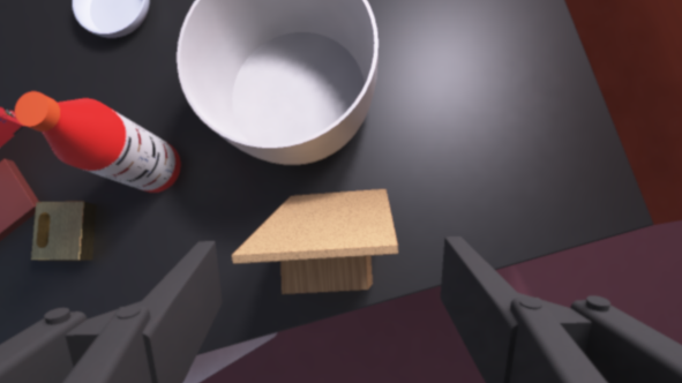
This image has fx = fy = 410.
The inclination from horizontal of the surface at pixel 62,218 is 0 deg.
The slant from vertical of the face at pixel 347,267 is 90 deg.
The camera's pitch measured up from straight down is 12 deg.
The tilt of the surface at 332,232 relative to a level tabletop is 69 deg.
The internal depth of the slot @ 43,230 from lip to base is 0.6 inches.
